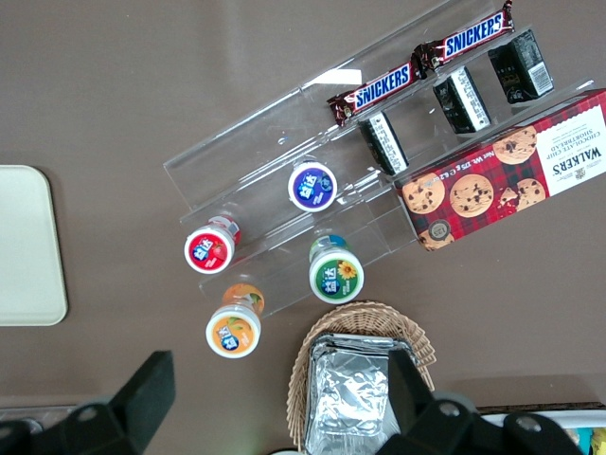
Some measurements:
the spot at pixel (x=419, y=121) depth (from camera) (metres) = 0.562
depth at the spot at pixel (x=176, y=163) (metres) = 0.567
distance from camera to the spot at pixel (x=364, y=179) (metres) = 0.574
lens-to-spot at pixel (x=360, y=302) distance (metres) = 0.613
